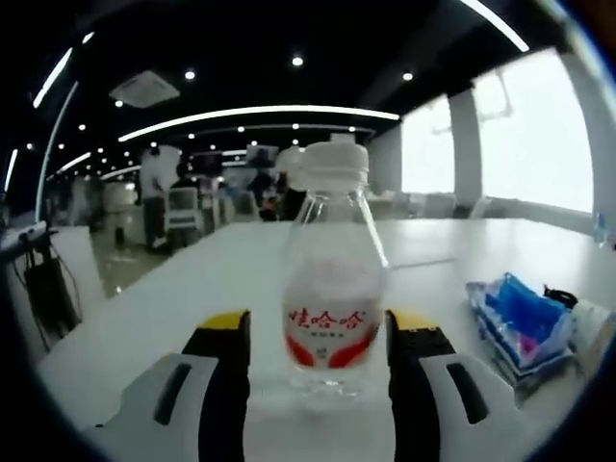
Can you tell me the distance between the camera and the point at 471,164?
88.44 inches

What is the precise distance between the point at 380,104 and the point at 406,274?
4491mm

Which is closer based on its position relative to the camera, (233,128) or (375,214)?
(375,214)

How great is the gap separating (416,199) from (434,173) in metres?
1.15

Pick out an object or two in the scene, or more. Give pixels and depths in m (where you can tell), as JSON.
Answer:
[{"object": "white counter", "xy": [173, 289], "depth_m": 0.273}, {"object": "clear bottle", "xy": [331, 279]}, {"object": "blue pack", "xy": [525, 322]}]

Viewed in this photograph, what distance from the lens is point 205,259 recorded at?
429 millimetres

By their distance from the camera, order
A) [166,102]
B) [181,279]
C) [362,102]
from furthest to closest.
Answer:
[362,102] → [166,102] → [181,279]

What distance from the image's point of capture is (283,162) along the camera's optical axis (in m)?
2.56

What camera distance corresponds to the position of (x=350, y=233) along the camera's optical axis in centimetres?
8.6

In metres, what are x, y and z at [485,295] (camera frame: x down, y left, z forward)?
(0.094, -0.226, 0.191)

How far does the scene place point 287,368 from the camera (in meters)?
0.15

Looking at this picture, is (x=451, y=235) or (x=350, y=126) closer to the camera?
(x=451, y=235)

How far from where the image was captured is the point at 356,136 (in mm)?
5576

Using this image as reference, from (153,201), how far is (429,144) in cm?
490.1

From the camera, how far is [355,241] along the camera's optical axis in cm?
8.6

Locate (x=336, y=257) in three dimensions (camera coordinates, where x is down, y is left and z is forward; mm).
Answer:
(13, -8, 84)

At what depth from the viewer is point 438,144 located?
9.932 feet

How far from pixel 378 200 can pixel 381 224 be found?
7.832 ft
